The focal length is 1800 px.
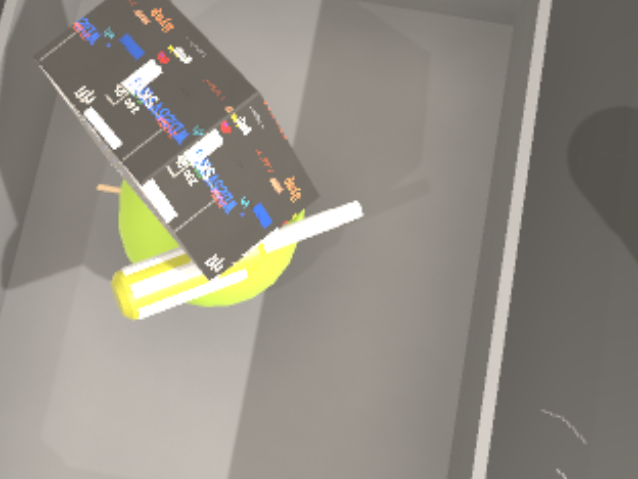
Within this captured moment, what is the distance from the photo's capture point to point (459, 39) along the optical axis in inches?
31.42

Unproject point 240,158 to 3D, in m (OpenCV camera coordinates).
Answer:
(-0.027, -0.028, 0.617)

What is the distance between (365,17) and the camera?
0.80 meters

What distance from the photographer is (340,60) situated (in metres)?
0.79

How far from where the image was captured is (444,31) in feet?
2.62

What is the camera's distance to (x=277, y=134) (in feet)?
2.04

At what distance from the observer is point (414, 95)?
787 millimetres

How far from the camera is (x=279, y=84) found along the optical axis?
78.6 cm

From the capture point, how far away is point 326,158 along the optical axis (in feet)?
2.54

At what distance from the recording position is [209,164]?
0.61m
